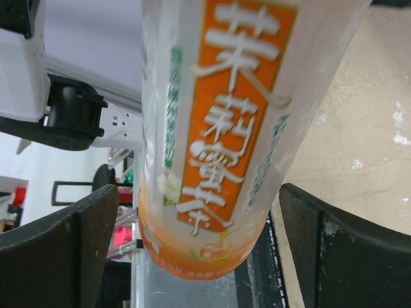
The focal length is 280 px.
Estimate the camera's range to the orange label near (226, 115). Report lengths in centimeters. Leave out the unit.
7.0
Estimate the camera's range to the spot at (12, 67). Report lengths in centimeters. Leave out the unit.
26.7
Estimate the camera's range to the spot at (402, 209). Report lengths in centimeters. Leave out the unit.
38.5
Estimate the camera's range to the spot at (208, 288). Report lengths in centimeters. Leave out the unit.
63.3
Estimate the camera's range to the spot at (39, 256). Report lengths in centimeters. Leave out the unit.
7.6
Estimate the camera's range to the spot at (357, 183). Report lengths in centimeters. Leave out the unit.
44.1
